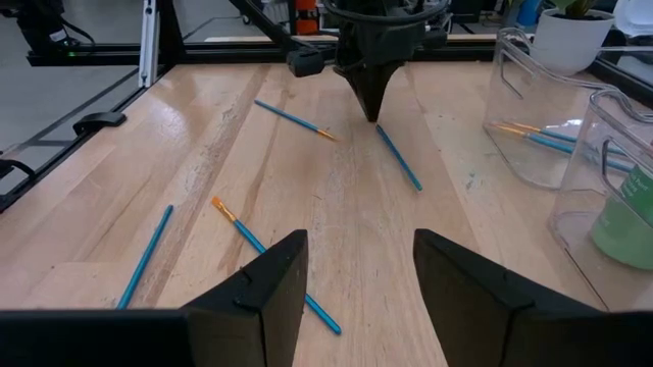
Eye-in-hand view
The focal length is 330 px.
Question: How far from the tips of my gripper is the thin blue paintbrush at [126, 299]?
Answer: 0.200 m

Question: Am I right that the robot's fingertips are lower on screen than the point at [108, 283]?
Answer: no

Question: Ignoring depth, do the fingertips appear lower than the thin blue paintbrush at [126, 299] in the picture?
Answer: no

